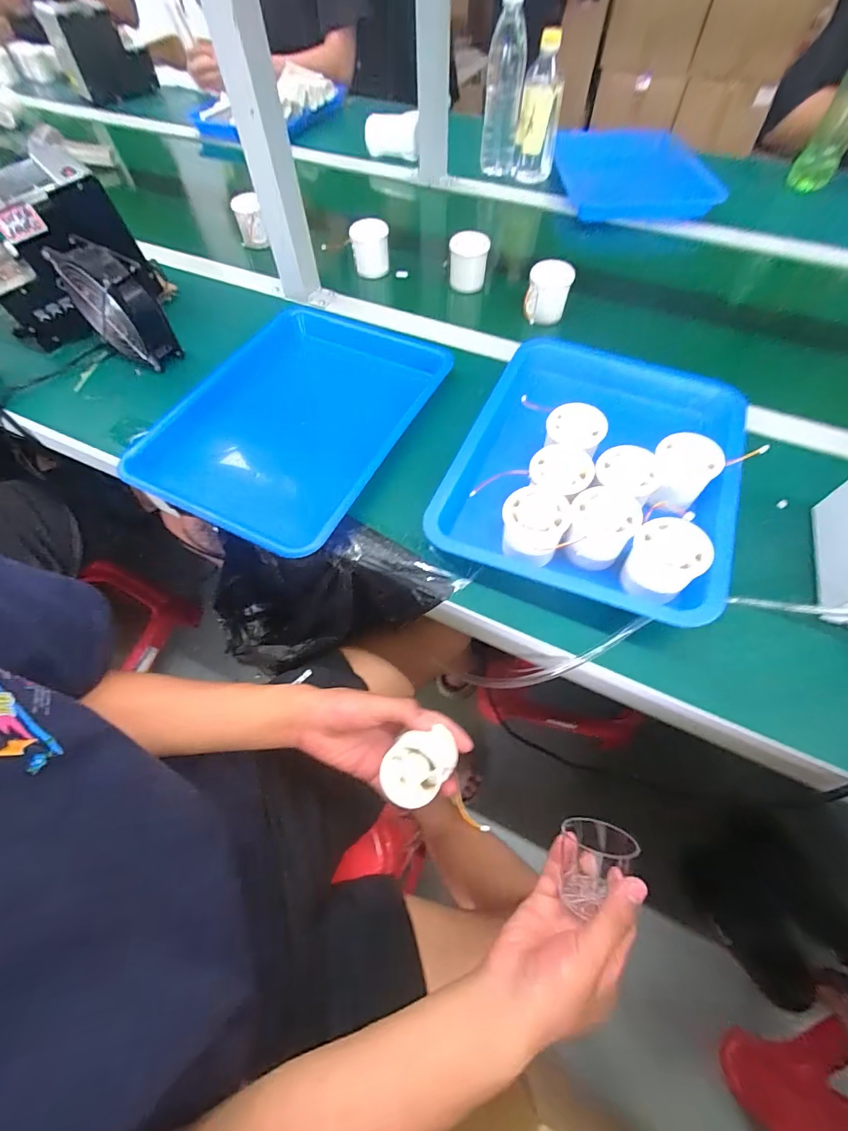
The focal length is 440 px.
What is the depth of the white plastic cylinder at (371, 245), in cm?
68.1
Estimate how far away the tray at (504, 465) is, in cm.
45.1
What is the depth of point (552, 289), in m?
0.581
